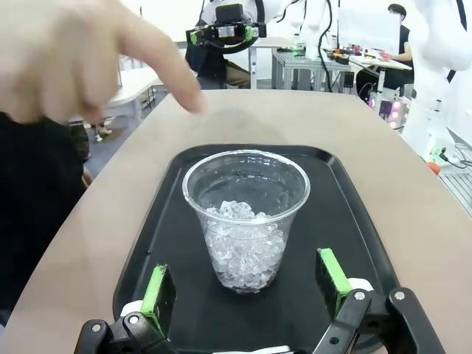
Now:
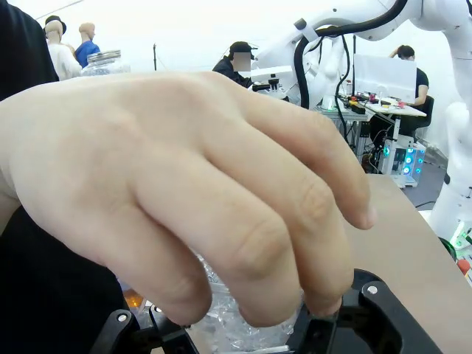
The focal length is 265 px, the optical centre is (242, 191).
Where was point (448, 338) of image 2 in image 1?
[416, 215]
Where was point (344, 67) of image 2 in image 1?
[327, 19]
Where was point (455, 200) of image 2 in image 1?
[424, 115]
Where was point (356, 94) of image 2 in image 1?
[341, 48]
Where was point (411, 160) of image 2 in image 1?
[398, 115]
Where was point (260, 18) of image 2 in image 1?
out of view
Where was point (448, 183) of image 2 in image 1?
[415, 97]
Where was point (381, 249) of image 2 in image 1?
[338, 138]
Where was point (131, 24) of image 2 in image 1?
out of view
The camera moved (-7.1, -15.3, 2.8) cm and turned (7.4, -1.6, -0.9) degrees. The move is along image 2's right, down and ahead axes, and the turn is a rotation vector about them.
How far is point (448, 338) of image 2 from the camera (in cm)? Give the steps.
In image 1: (416, 215)
Lens distortion: too large to triangulate
Estimated depth ≈ 27.7 cm
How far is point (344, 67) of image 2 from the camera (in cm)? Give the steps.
In image 1: (327, 19)
Lens distortion: too large to triangulate
Estimated depth ≈ 201.9 cm
